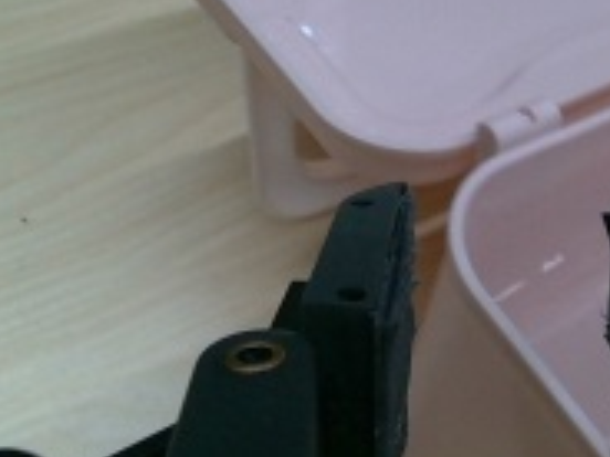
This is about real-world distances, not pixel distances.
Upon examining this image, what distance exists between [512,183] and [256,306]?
13.5cm

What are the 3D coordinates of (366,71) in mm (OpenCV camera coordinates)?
(19, -48, 218)

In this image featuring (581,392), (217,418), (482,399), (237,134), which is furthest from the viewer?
(237,134)

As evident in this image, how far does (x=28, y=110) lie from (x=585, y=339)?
245 mm

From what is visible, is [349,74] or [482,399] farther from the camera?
[349,74]

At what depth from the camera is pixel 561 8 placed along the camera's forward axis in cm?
24.4

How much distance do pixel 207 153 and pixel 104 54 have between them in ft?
0.242

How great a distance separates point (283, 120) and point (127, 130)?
0.350 ft

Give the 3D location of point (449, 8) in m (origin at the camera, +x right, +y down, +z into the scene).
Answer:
(0.050, -0.076, 0.241)

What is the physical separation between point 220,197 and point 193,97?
0.056 meters

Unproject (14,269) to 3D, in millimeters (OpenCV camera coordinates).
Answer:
(-100, 14, 282)

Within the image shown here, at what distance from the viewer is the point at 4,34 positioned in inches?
13.69

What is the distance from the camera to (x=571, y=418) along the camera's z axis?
0.122 m

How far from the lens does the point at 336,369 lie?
3.02 inches

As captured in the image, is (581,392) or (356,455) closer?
(356,455)

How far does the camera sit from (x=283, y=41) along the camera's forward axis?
20.1 cm

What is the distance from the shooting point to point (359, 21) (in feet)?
0.767

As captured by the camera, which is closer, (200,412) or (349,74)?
(200,412)

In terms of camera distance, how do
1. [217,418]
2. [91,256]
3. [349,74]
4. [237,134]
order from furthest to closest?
[237,134]
[91,256]
[349,74]
[217,418]

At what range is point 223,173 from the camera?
0.309 metres

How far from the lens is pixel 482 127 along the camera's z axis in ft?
0.529

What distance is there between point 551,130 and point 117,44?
0.790 feet

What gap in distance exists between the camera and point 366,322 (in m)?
0.075
